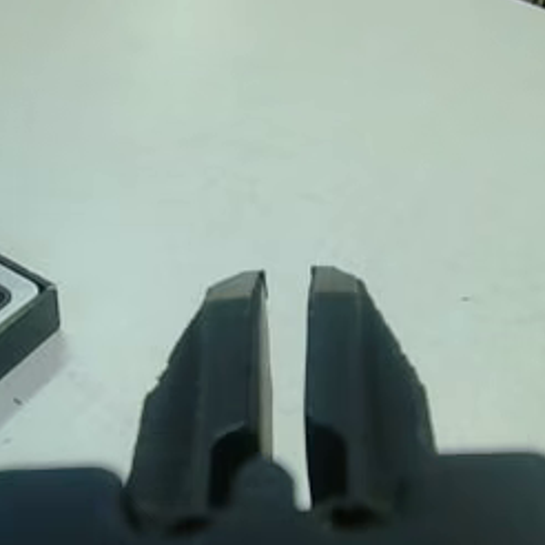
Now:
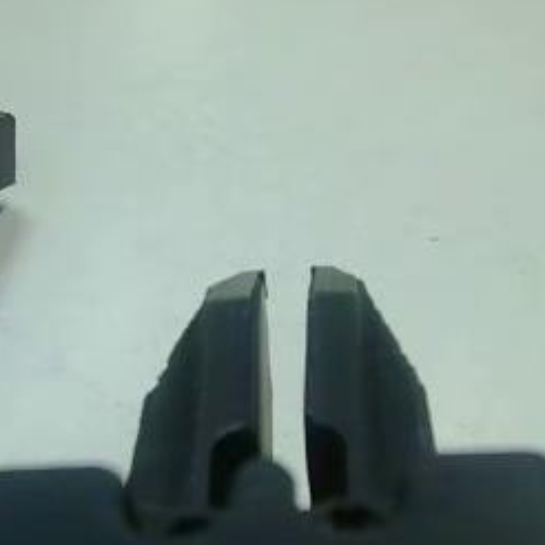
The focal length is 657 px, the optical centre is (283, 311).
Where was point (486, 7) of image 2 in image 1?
[507, 65]
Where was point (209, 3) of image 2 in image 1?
[248, 59]
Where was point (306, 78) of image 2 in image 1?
[342, 136]
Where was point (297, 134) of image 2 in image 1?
[335, 192]
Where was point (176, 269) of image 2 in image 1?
hidden
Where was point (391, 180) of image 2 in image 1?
[423, 240]
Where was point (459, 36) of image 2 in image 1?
[482, 94]
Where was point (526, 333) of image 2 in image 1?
out of view
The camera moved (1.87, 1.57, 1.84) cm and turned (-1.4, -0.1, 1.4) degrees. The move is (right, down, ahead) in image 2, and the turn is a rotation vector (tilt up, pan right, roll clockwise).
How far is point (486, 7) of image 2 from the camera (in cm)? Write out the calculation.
Match in image 1: (507, 65)
Lens distortion: small
Without the rotation = (507, 65) rotated by (1.4, 0.1, -1.4) degrees = (504, 41)
Shift in y = 41 - 7 = 34 px
Pixels from centre = 41 - 311 = -270 px
Depth = (focal length * move down - pixels from centre * move ahead) / shift = (657 * 1.57 - (-270) * 1.84) / 34 = (1031.49 - (-496.8)) / 34 = 1528.29 / 34 = 44.9 cm
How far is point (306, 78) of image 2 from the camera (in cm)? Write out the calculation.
Match in image 1: (342, 136)
Lens distortion: small
Without the rotation = (342, 136) rotated by (1.4, 0.1, -1.4) degrees = (339, 117)
Shift in y = 117 - 78 = 39 px
Pixels from centre = 117 - 311 = -194 px
Depth = (focal length * move down - pixels from centre * move ahead) / shift = (657 * 1.57 - (-194) * 1.84) / 39 = (1031.49 - (-356.96)) / 39 = 1388.45 / 39 = 35.6 cm
